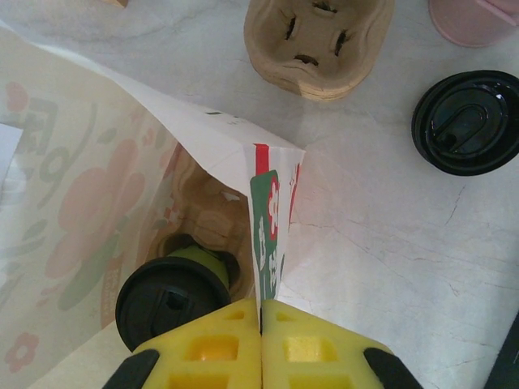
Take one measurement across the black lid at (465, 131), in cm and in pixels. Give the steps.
Real span ≈ 8.9 cm
Edge pixels: (465, 72), (465, 175)
Span in pixels = 175 - 72 = 103 px
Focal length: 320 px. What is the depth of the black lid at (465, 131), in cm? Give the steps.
Distance from the camera = focal length × real span / span in pixels = 320 × 8.9 / 103 = 27.7 cm
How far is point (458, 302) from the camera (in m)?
0.332
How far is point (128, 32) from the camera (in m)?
0.344
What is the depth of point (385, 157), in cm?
32.6
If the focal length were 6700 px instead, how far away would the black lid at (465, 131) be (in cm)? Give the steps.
Distance from the camera = focal length × real span / span in pixels = 6700 × 8.9 / 103 = 578.9 cm
